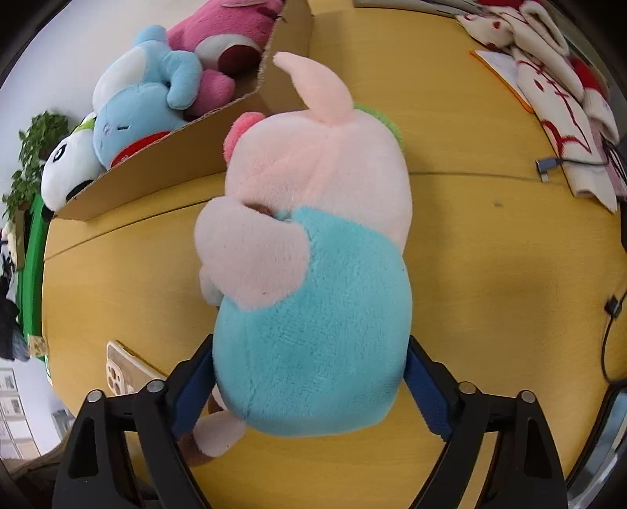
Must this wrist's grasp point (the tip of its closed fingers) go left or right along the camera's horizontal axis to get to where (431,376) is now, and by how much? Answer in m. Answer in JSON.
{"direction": "right", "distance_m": 0.044}

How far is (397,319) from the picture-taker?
8.5cm

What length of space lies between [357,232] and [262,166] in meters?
0.042

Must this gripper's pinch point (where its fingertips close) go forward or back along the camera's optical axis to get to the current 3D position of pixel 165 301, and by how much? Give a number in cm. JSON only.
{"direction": "forward", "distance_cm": 7.5}

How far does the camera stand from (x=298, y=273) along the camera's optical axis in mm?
79

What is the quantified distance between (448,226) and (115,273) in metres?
0.367

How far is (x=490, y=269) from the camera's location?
0.136 m

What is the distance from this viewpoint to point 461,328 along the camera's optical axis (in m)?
0.136

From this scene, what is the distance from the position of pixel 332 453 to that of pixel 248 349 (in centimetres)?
13.5

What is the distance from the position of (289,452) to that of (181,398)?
0.138 metres

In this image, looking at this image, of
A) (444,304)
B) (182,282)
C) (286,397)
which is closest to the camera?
(286,397)

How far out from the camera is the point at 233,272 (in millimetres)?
78

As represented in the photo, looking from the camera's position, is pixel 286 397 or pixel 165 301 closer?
pixel 286 397

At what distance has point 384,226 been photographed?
0.086 meters

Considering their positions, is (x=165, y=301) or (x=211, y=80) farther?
(x=165, y=301)

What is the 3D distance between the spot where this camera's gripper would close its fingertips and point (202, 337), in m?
0.113

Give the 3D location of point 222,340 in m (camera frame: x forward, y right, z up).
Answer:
(0.086, -0.034, -0.028)

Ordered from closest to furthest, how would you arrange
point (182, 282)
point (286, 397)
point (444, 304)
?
point (286, 397), point (444, 304), point (182, 282)

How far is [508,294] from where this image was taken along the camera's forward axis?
129mm

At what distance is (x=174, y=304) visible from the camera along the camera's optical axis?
0.200 m

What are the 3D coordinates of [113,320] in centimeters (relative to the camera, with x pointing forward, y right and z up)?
(22.9, -25.9, -6.9)

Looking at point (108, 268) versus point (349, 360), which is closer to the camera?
point (349, 360)

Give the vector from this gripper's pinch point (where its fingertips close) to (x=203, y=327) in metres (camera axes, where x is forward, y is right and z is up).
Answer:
(0.058, -0.093, -0.015)

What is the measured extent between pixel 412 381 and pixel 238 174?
0.112 meters

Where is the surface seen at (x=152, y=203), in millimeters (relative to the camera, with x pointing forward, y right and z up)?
(233, -189, 75)

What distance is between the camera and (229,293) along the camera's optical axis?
0.268 ft

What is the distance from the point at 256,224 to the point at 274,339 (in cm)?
3.9
